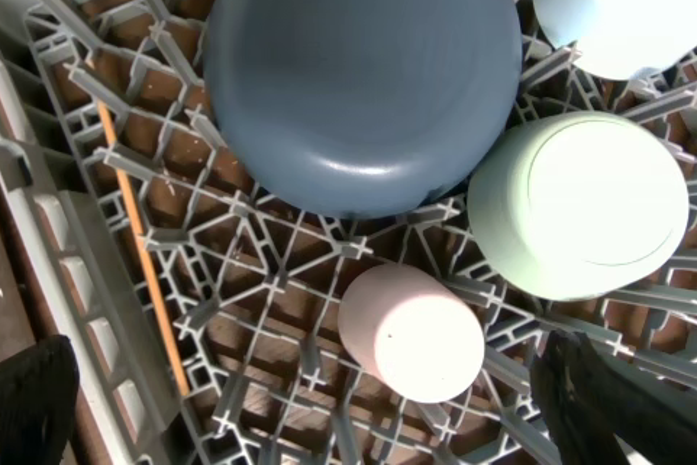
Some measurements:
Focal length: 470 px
which direction should the robot hand go, and how much, to face the grey rack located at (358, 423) straight on
a) left: 4.1 cm, up: 21.0 cm b) left: 4.1 cm, down: 21.0 cm c) right: 4.1 cm, down: 21.0 cm d) right: 4.1 cm, up: 21.0 cm
c
How far does the arm still need to advance before the fingertips are even with the stick?
a) 22.1 cm b) 39.2 cm
a
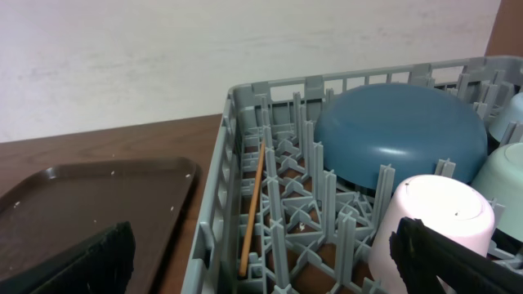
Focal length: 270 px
How far does the arm still need to advance before the fingertips are even with the blue dish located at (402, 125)?
a) 29.1 cm b) 19.1 cm c) 12.5 cm
b
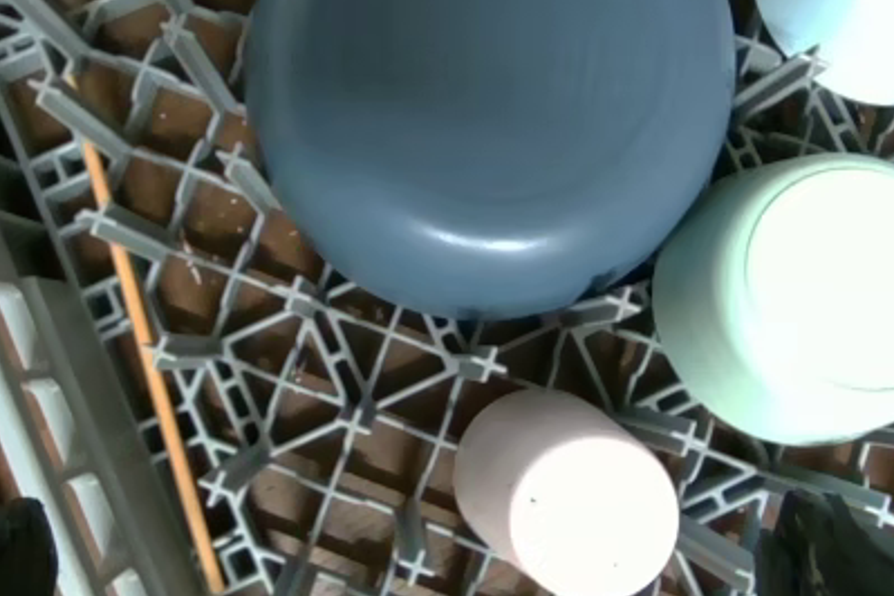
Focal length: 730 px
How far does the arm still need to advance before the fingertips are even with the grey rack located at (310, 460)?
a) 9.6 cm b) 20.3 cm c) 4.6 cm d) 42.9 cm
b
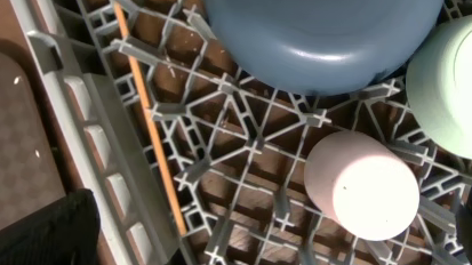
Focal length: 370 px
How far does the arm still need to advance before the fingertips are even with the pink cup?
a) 42.6 cm b) 6.2 cm c) 11.7 cm d) 22.4 cm
c
